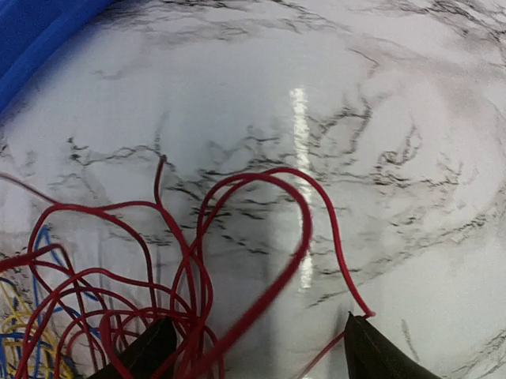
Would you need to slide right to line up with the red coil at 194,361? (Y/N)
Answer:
N.
